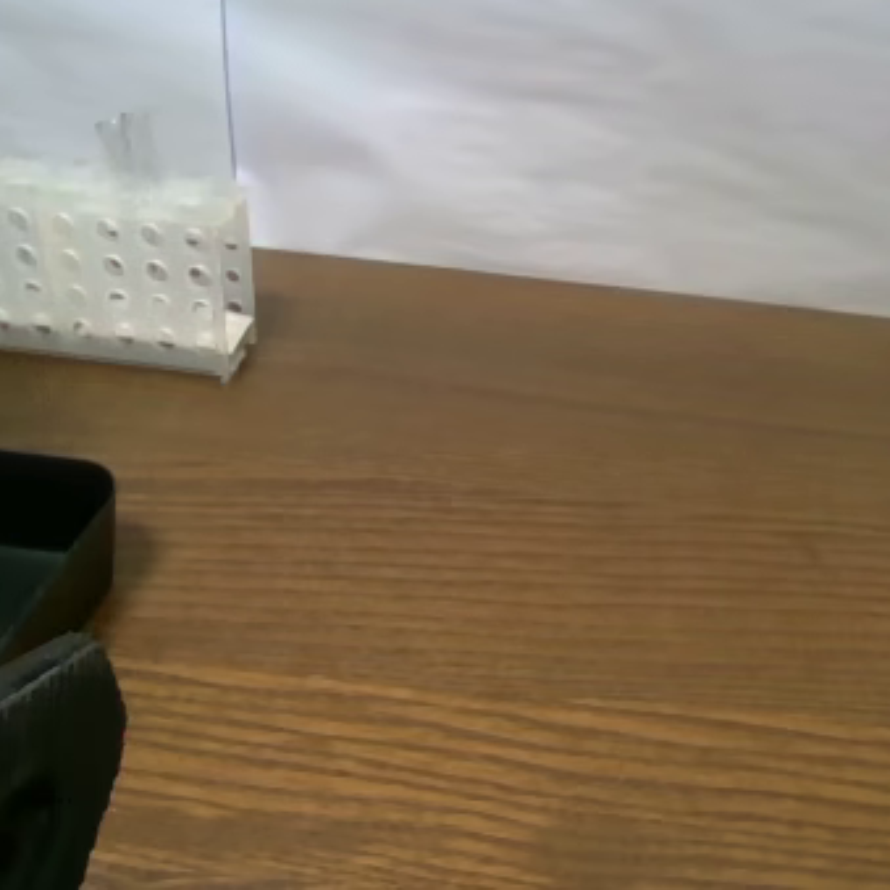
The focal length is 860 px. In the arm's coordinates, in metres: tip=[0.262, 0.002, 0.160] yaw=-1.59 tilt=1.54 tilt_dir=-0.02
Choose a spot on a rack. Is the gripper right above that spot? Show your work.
Rack: at (66, 271)
Spot straight below the gripper: below the image
Gap right in the image ≈ -0.235 m
Gap up in the image ≈ 0.343 m
Image right, in the arm's axes = (cos(yaw), sin(yaw)) = (cos(-1.59), sin(-1.59)) = (-0.019, -1.000)
Image up, in the arm's axes = (-sin(yaw), cos(yaw)) = (1.000, -0.019)
Move = gap right * image right + gap up * image up = -0.235 * (-0.019, -1.000) + 0.343 * (1.000, -0.019) = (0.347, 0.228) m
New position = tip + move = (0.262, 0.002) + (0.347, 0.228) = (0.609, 0.230) m
Distance to move = sqrt(0.347^2 + 0.228^2) = 0.415 m
Lined up (within 0.02 m)? 0.415 >= 0.02, so no
